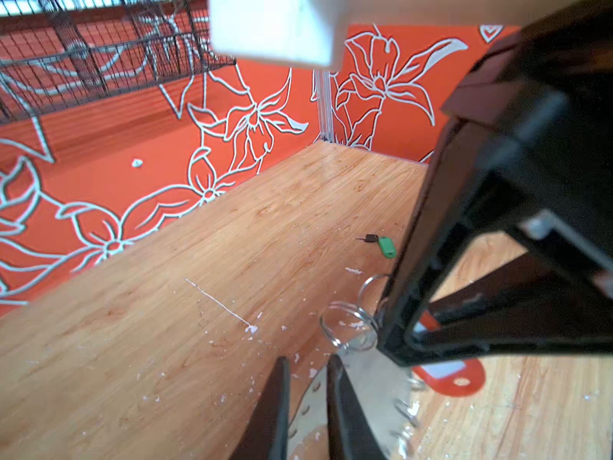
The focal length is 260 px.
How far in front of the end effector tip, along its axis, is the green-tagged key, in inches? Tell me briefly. Still 12.8 inches.
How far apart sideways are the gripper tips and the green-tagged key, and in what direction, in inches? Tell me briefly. Estimate: 5.6 inches right.
